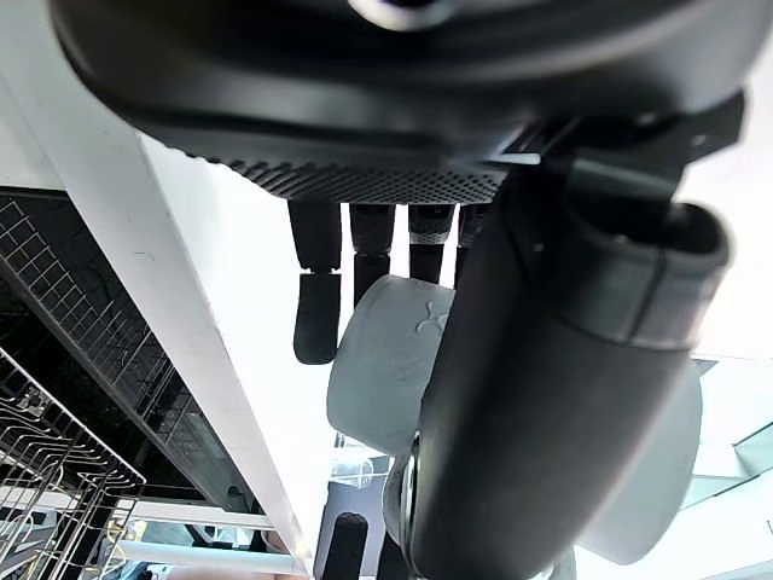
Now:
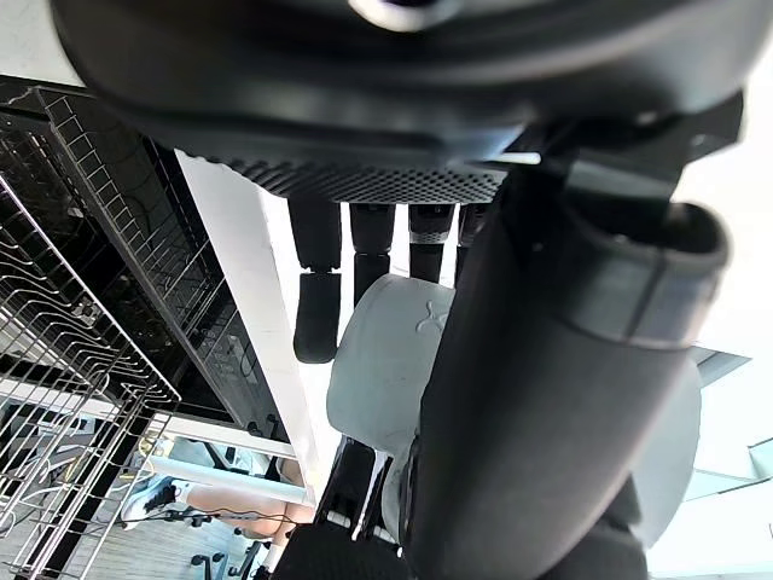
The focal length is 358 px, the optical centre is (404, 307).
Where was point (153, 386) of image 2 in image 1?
[114, 471]
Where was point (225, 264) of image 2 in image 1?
[170, 349]
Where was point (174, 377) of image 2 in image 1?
[136, 460]
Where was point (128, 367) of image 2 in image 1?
[84, 455]
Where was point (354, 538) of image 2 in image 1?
out of view
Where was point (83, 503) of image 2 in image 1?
out of view
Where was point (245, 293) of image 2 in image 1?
[197, 374]
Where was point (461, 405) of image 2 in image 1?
on the gripper
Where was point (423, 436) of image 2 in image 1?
on the gripper
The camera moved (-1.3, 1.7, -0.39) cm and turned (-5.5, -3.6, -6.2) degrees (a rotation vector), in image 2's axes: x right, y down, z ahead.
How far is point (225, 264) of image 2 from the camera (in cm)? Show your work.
Same point in image 1: (170, 349)
Lens distortion: small
Without the rotation = (170, 349) rotated by (5.5, 3.6, 6.2) degrees = (200, 290)
Shift in y = 290 - 264 = 26 px
Pixels from centre = 290 - 307 = -17 px
Depth = (focal length × move down - pixels from centre × move ahead) / shift = (358 × 1.7 - (-17) × (-0.39)) / 26 = (608.6 - 6.63) / 26 = 601.97 / 26 = 23.2 cm
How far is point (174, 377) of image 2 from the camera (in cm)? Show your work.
Same point in image 1: (136, 460)
Lens distortion: small
Without the rotation = (136, 460) rotated by (5.5, 3.6, 6.2) degrees = (165, 389)
Shift in y = 389 - 377 = 12 px
Pixels from centre = 389 - 307 = 82 px
Depth = (focal length × move down - pixels from centre × move ahead) / shift = (358 × 1.7 - 82 × (-0.39)) / 12 = (608.6 - (-31.98)) / 12 = 640.58 / 12 = 53.4 cm
